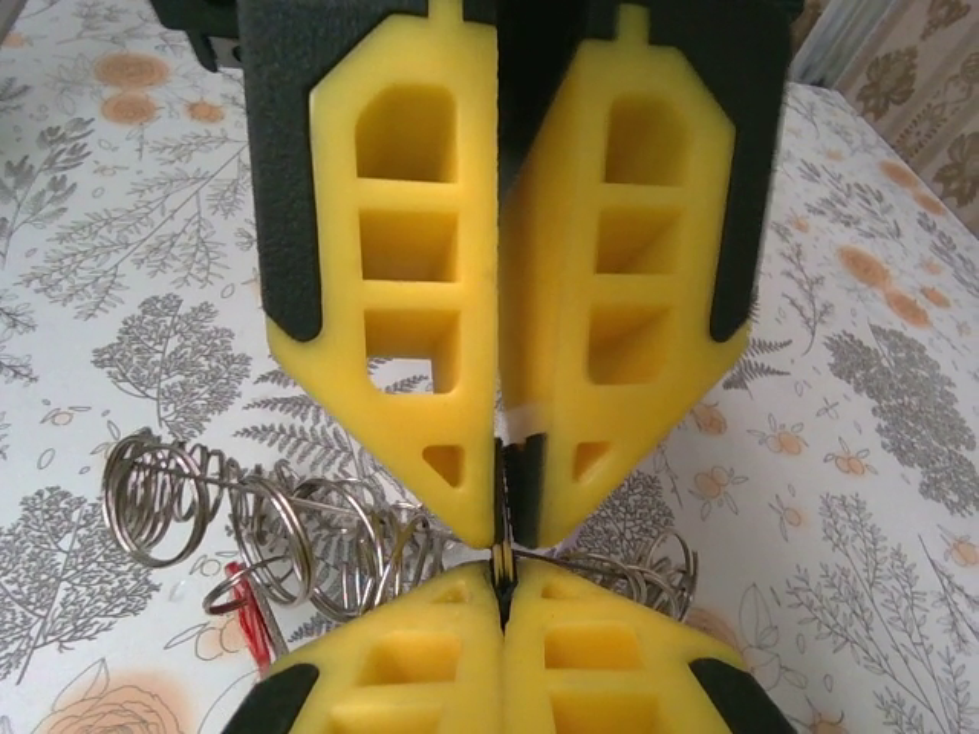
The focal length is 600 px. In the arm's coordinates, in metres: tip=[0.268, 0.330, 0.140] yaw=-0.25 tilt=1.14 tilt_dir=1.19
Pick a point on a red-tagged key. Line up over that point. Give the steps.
Red-tagged key: pixel (263, 639)
Where the gripper would land: (501, 594)
Gap right in the image: about -0.044 m
Gap up in the image: about 0.022 m (as if seen from straight overhead; perspective puts the point's pixel below the landing spot)
Image right, in the arm's axes = (cos(yaw), sin(yaw)) = (cos(-0.25), sin(-0.25)) = (0.969, -0.247)
Image up, in the arm's axes = (-sin(yaw), cos(yaw)) = (0.247, 0.969)
Move = gap right * image right + gap up * image up = -0.044 * (0.969, -0.247) + 0.022 * (0.247, 0.969) = (-0.037, 0.032) m
Target = tip + move = (0.268, 0.330) + (-0.037, 0.032) = (0.231, 0.362) m
Length of the move = sqrt((-0.037)^2 + 0.032^2) = 0.049 m
Already lined up (within 0.02 m)? 0.049 >= 0.02, so no
